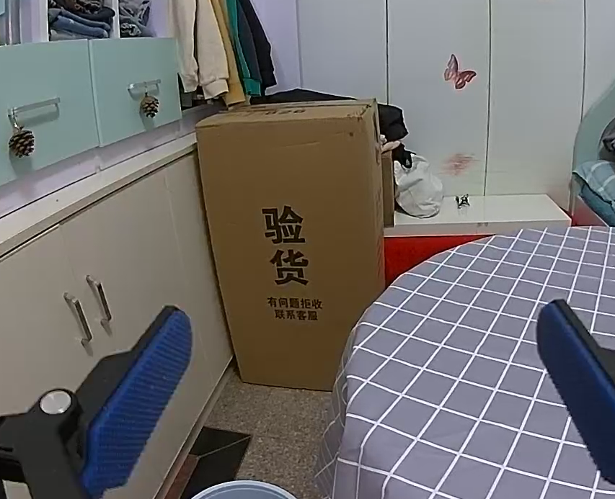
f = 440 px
Q: Quick one: the spot at pixel x=257, y=22 nearer the lens than the spot at pixel x=220, y=468?
A: no
Q: Depth to the spot at pixel x=580, y=49, please. [cm]
A: 134.4 centimeters
Q: Does the spot at pixel x=364, y=208 or the spot at pixel x=35, y=129 sit farther from the camera?
A: the spot at pixel x=364, y=208
Q: Estimate the camera's range to the spot at pixel x=320, y=205. [cm]
A: 108.2 centimeters
Q: What's the range from the camera to the spot at pixel x=52, y=155, in cm?
A: 75.2 centimeters
